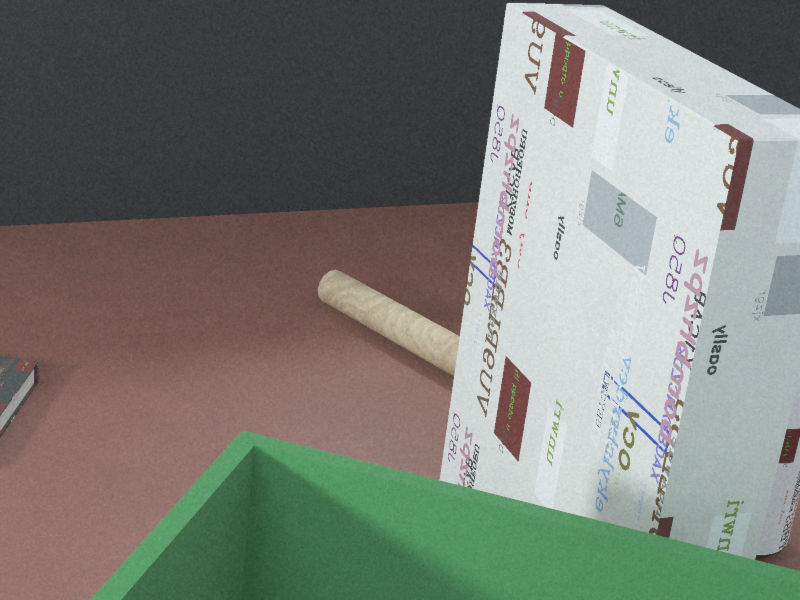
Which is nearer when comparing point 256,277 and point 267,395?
point 267,395

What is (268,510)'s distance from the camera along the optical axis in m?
0.560

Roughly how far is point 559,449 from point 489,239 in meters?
0.118

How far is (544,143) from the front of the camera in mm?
699

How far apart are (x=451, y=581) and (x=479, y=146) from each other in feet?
2.613

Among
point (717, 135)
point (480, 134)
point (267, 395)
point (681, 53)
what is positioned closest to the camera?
point (717, 135)

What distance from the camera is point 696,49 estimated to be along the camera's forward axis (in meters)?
1.361

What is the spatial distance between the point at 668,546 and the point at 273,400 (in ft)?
1.520

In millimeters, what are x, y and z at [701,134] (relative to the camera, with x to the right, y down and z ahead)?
(114, -63, 580)

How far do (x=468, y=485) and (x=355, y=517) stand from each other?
0.252m

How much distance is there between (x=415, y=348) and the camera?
40.14 inches

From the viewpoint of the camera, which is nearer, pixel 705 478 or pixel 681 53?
pixel 705 478

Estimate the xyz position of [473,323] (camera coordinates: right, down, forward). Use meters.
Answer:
(0.037, 0.012, 0.781)

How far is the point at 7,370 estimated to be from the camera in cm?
91.5

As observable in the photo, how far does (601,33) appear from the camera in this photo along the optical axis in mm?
690

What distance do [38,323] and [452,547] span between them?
21.32 inches

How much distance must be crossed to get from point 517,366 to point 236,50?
20.89 inches

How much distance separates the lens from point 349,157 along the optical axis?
1260 mm

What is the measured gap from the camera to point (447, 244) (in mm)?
1230

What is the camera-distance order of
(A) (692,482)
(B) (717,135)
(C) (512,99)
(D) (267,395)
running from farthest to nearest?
(D) (267,395) → (C) (512,99) → (A) (692,482) → (B) (717,135)

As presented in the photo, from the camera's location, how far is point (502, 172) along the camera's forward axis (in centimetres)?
74.1

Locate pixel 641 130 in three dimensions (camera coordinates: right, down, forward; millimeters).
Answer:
(98, -69, 620)
